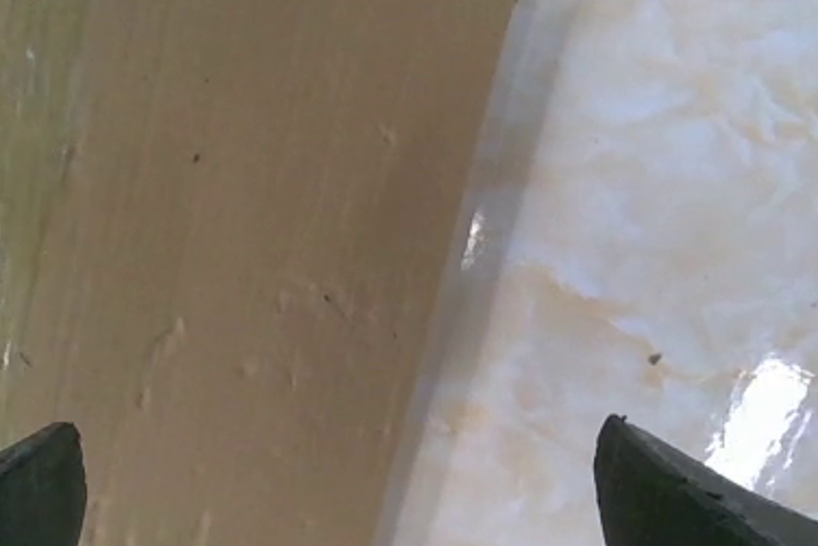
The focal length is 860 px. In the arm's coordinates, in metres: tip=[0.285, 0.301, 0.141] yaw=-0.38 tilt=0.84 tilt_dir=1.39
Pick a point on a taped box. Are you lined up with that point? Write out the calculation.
Taped box: pixel (188, 90)
Spot straight below the gripper: (433, 365)
Offset right in the image ~ -0.051 m
Offset up in the image ~ 0.072 m
Image right, in the arm's axes = (cos(yaw), sin(yaw)) = (cos(-0.38), sin(-0.38)) = (0.929, -0.371)
Image up, in the arm's axes = (-sin(yaw), cos(yaw)) = (0.371, 0.929)
Move = offset right * image right + offset up * image up = -0.051 * (0.929, -0.371) + 0.072 * (0.371, 0.929) = (-0.021, 0.086) m
Target = tip + move = (0.285, 0.301) + (-0.021, 0.086) = (0.264, 0.387) m
Distance to move = sqrt((-0.021)**2 + 0.086**2) = 0.089 m
Lined up (within 0.02 m)? 0.089 >= 0.02, so no
